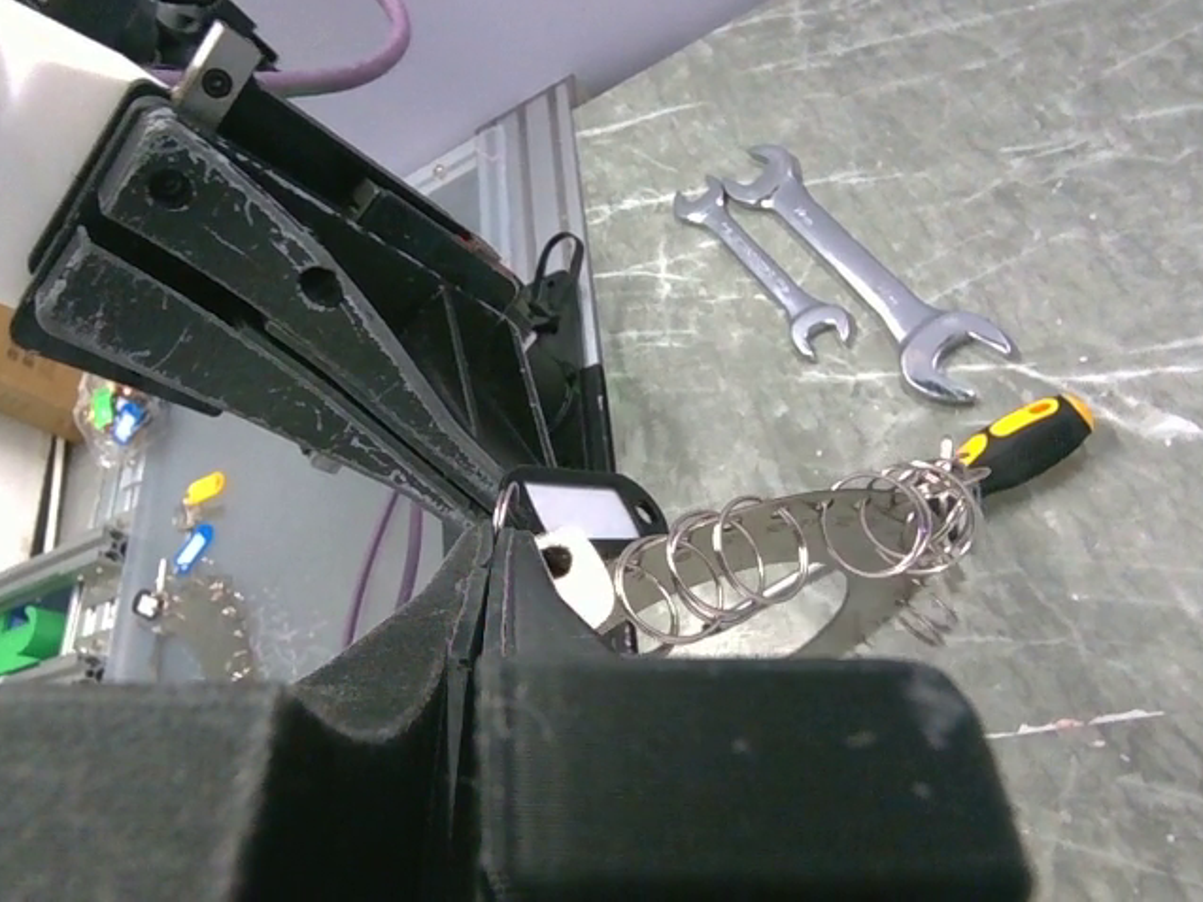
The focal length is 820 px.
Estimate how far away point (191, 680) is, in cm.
63.4
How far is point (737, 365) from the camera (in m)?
0.48
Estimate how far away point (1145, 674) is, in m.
0.32
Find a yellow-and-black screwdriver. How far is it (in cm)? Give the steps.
Position in the image: (1022, 436)
Endpoints: (1009, 411), (1043, 470)
Size in pixels = √((1043 - 1009)² + (470 - 411)²) = 68 px
True size ≈ 2.9 cm
Distance from the camera = focal length · true size / size in pixels = 820 · 2.9 / 68 = 35.0 cm
